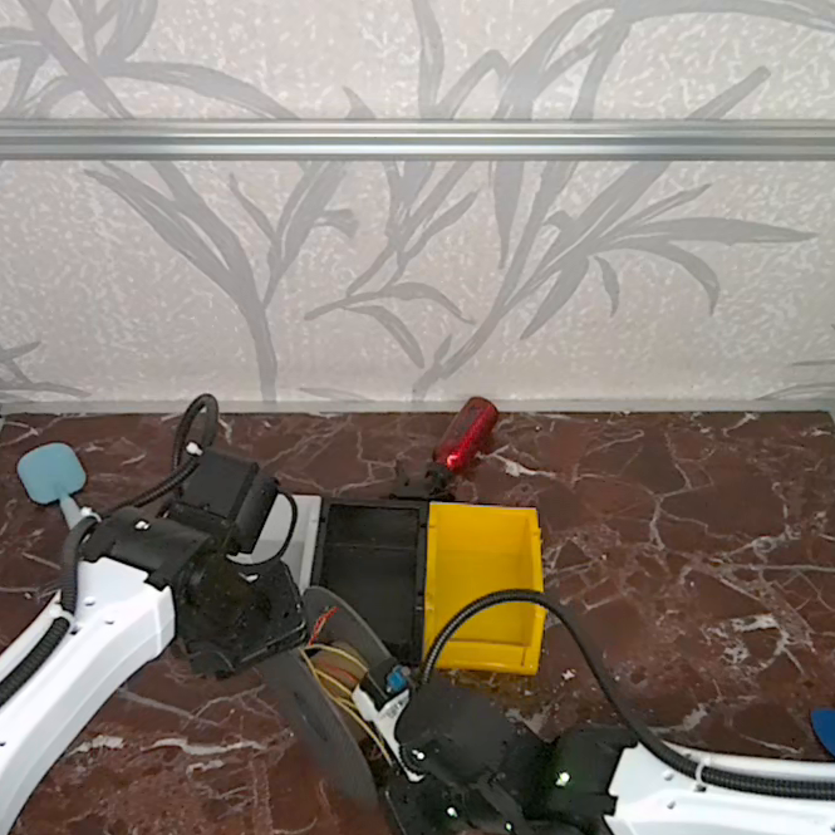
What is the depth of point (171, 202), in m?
1.048
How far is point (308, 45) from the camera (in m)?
0.913
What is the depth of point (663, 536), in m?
1.108
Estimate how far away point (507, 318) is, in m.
1.179
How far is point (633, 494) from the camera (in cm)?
115.2
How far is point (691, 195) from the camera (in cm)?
105.2
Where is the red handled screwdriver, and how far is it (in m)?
(474, 427), 1.183 m
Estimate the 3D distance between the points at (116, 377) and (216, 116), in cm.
41.1
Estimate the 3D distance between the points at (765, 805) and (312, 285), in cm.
81.2
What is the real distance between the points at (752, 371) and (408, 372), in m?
0.466
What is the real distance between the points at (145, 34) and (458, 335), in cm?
50.6
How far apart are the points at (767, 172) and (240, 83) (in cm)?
58.3
